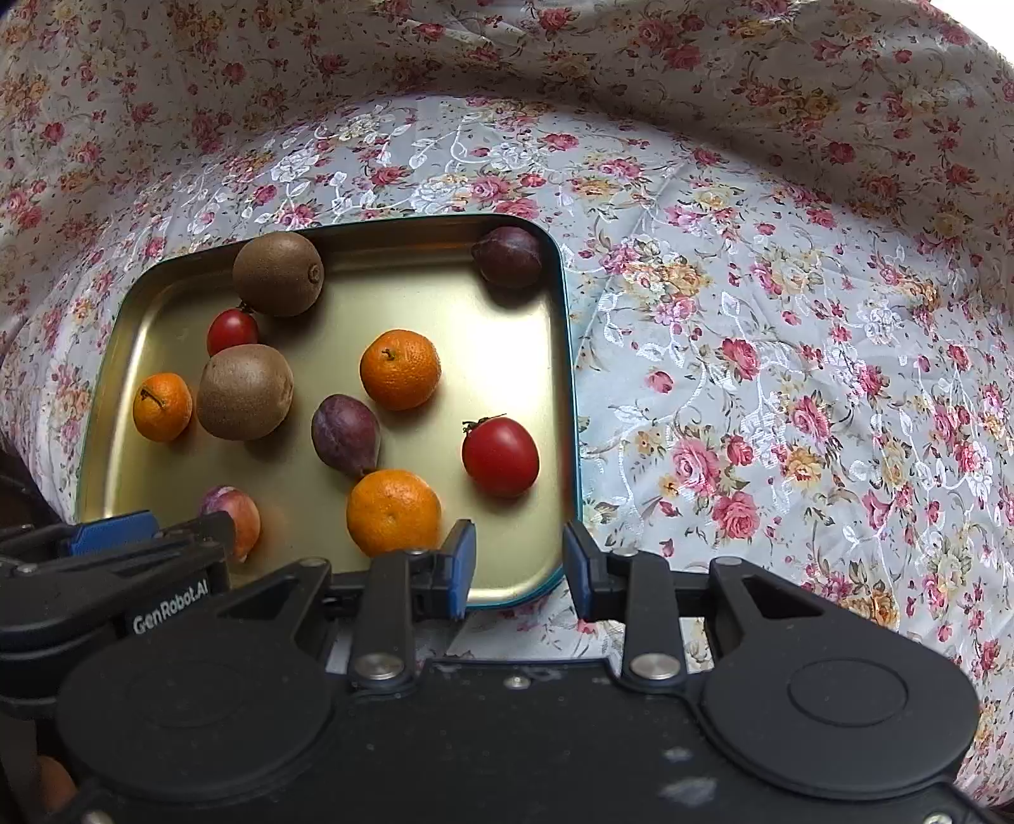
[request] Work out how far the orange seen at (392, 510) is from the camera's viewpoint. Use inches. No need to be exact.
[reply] Maybe 8 in.
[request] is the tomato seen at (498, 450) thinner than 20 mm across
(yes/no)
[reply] No
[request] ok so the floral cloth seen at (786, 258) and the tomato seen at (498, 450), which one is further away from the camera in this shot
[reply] The floral cloth is the farther one.
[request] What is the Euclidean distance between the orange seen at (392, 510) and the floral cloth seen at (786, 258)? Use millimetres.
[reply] Best guess: 305 mm.
